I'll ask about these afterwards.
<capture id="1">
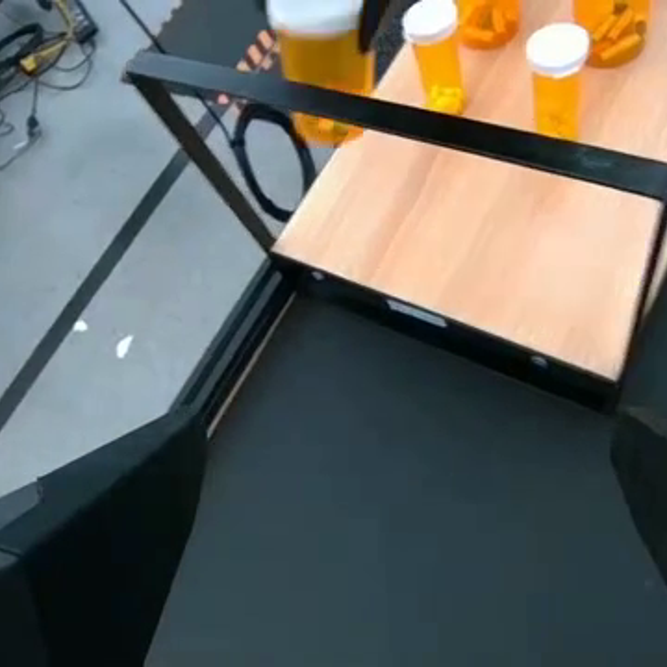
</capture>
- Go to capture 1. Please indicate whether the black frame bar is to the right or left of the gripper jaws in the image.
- left
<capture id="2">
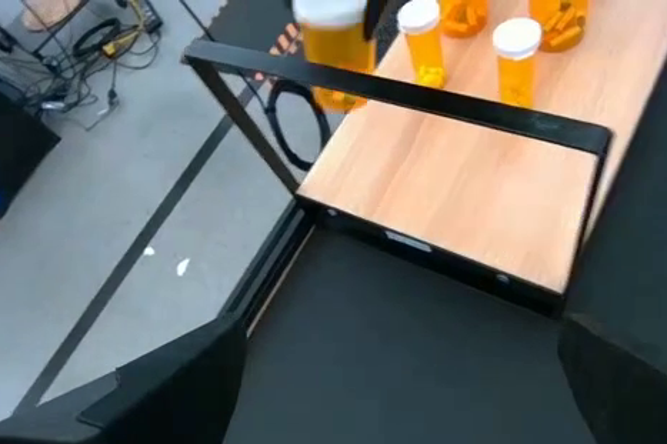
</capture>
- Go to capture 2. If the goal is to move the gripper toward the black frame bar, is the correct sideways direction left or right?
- left
